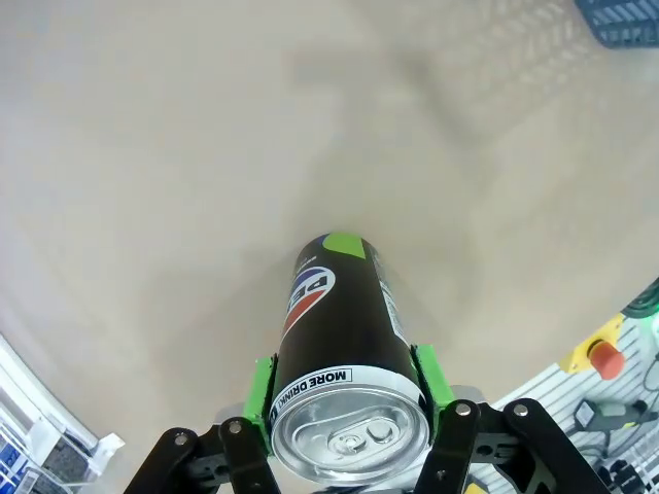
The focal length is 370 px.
Please tell me the depth of pixel (640, 343) as seen from the camera.
=> 0.440 m
depth of pixel (185, 435)
=> 0.096 m
What's the range from the camera to pixel (41, 437)?
=> 0.272 m
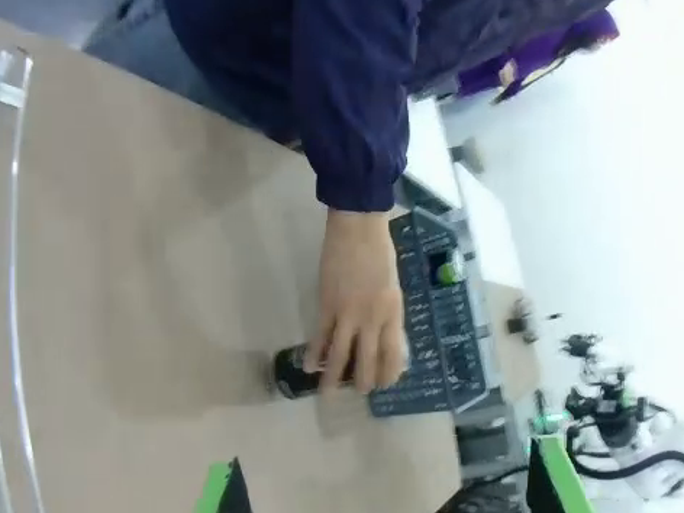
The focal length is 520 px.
Please tell me the depth of pixel (376, 297) as seen from the camera.
=> 0.479 m
depth of pixel (312, 316)
=> 0.668 m
What's the range from the camera to pixel (435, 336)?
=> 0.766 m
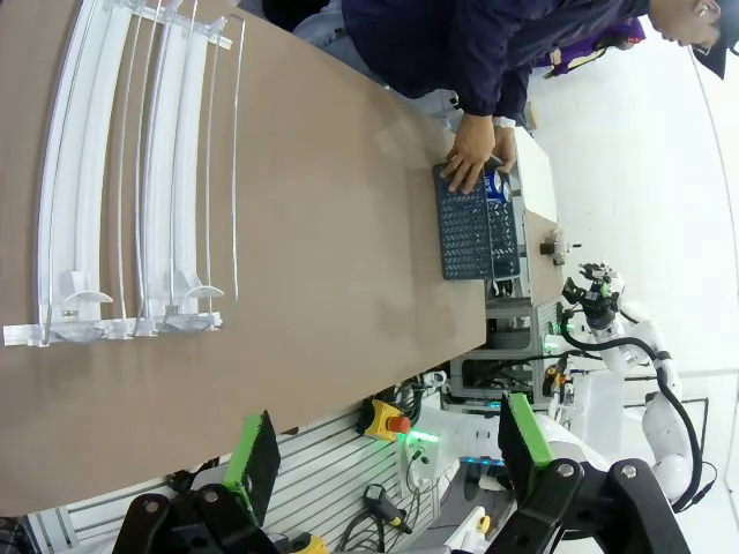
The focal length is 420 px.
Please tell me the depth of pixel (418, 314) as seen from the camera.
=> 0.856 m
depth of pixel (704, 372)
=> 3.309 m
What's the range from the camera to pixel (681, 166)?
=> 3.274 m
